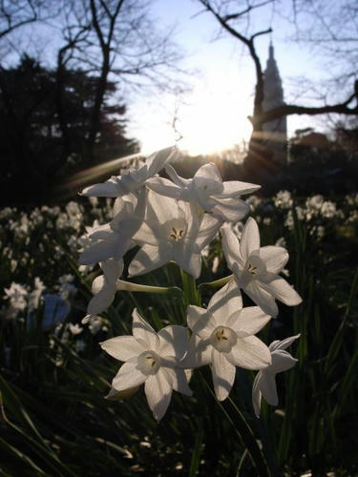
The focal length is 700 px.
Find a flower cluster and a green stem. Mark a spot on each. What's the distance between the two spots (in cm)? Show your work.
Flower cluster: pixel (182, 243), depth ≈ 21.3 cm
Green stem: pixel (147, 288), depth ≈ 23.4 cm
Offset across the image ≈ 1.9 cm
Depth offset = 23.4 − 21.3 = 2.1 cm
Straight-line distance = √(offset across the image² + depth offset²) = √(1.9² + 2.1²) = 2.8 cm
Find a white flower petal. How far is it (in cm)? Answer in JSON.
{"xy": [157, 394], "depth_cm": 23.0}
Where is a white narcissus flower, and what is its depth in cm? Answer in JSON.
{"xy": [226, 338], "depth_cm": 22.4}
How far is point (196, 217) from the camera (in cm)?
21.3
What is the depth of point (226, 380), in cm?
21.8
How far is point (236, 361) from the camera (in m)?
0.220
